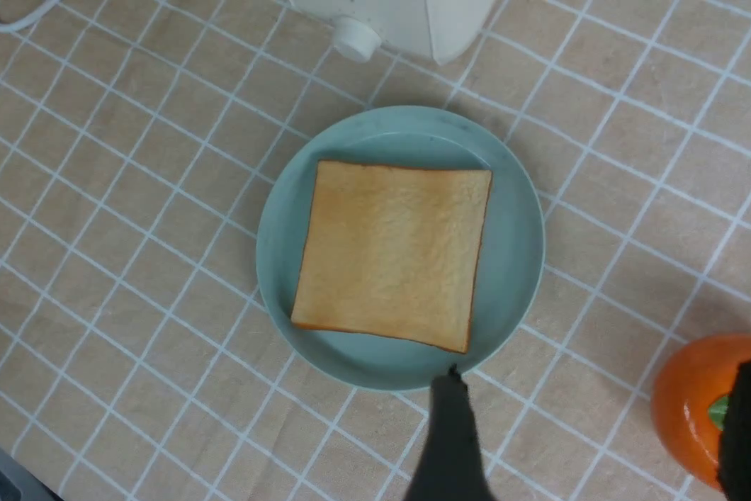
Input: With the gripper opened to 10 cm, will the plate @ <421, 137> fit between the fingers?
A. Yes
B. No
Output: B. No
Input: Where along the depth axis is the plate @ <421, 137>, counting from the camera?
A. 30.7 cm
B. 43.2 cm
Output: B. 43.2 cm
